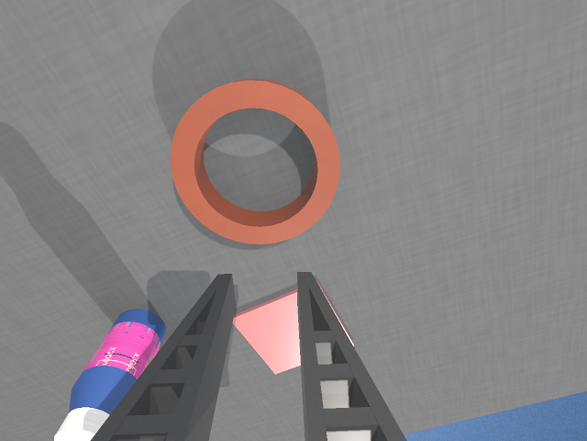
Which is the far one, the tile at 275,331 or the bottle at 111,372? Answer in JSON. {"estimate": "tile"}
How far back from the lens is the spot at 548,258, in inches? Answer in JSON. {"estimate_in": 10}
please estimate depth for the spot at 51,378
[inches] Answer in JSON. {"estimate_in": 12}
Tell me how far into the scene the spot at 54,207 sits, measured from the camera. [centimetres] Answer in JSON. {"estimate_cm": 22}
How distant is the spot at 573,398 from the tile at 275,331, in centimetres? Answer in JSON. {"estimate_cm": 215}
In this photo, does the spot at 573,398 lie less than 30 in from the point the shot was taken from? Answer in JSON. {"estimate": false}
